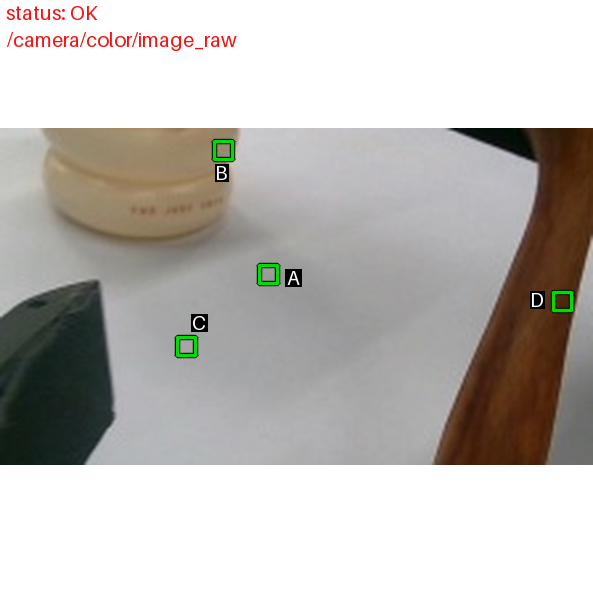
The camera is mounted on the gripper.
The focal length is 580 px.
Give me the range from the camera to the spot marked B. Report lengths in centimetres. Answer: 30.2 cm
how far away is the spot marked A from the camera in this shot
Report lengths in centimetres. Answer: 30.3 cm
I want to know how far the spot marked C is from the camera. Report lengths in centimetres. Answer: 24.6 cm
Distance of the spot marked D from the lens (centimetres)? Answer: 13.9 cm
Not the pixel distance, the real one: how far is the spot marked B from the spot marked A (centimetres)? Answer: 6.9 cm
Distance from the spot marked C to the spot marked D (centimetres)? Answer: 15.6 cm
